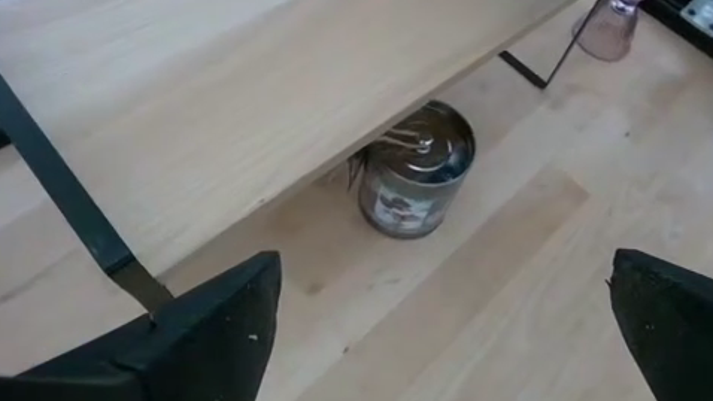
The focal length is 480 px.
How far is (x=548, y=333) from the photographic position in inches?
14.51

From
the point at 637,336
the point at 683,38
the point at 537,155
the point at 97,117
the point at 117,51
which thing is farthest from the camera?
the point at 683,38

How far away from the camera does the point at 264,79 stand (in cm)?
27.4

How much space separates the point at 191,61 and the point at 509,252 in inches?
11.00

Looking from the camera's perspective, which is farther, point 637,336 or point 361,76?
point 361,76

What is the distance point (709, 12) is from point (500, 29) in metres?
0.414

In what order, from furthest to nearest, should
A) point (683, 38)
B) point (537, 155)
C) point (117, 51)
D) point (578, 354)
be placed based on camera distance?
point (683, 38)
point (537, 155)
point (578, 354)
point (117, 51)

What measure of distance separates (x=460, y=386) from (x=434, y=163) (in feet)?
0.531

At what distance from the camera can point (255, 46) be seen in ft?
0.932

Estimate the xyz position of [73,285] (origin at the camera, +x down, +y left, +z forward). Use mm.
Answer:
(60, 200, 360)

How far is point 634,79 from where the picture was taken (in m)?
0.505

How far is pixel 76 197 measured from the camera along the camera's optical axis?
19.9 cm

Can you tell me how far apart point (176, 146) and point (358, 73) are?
0.108 metres

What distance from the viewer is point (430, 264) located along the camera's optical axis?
1.272 ft

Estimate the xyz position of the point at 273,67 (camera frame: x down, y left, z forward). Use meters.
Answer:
(-0.076, 0.047, 0.278)

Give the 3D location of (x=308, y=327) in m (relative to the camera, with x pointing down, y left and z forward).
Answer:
(0.092, 0.034, 0.359)

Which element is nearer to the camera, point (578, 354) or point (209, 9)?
point (209, 9)

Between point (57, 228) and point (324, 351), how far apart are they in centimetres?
22.0

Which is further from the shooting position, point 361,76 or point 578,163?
point 578,163

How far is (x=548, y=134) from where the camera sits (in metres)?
0.458

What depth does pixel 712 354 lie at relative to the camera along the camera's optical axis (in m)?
0.072

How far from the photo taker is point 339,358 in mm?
350

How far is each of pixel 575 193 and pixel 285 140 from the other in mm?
296
